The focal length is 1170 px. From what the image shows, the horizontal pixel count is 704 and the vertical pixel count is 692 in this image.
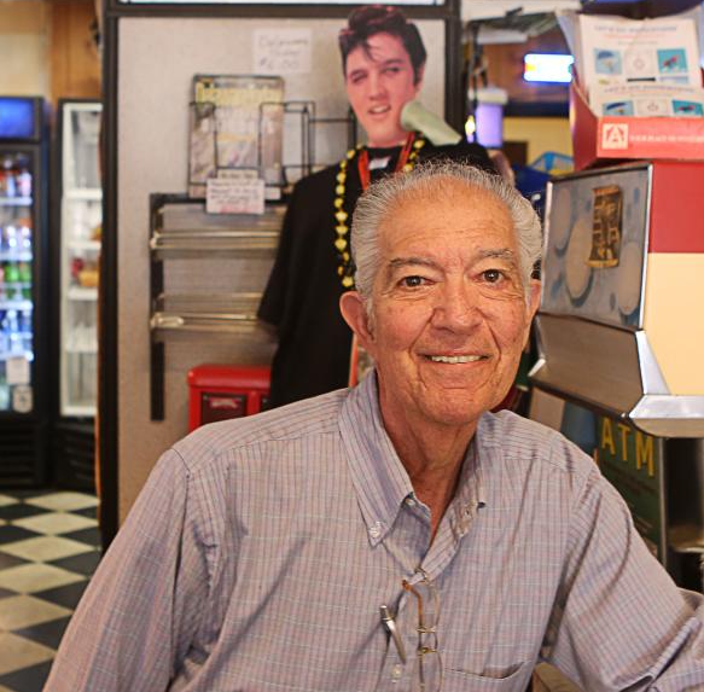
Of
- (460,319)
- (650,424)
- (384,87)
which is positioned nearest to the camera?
(460,319)

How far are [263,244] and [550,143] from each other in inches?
238

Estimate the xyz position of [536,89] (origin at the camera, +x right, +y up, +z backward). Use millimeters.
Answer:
(1412, 1959, -8798)

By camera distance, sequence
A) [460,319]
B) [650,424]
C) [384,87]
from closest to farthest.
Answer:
[460,319]
[650,424]
[384,87]

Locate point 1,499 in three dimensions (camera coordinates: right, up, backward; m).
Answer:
(-2.03, -0.89, -6.98)

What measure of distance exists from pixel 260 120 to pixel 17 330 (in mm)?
4702

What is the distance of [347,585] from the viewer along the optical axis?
1.33m

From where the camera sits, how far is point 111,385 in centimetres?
324

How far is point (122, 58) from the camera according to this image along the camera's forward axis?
3.15 metres

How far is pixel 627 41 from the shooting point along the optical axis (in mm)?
1861

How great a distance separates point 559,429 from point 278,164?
131 centimetres

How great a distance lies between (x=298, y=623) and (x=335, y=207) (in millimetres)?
1731

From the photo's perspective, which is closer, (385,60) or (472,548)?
(472,548)

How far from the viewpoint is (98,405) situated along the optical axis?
328 centimetres

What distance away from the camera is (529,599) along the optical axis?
1.37 m

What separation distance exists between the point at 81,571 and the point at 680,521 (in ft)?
13.4

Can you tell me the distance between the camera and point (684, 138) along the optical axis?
166 cm

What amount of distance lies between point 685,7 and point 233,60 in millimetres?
5726

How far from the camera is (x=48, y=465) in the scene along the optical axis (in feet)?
24.0

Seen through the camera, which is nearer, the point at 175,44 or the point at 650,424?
the point at 650,424

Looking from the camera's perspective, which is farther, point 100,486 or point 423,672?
point 100,486

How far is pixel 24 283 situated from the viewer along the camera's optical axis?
24.1ft

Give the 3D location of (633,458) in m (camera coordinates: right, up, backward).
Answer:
(0.44, -0.18, -1.83)
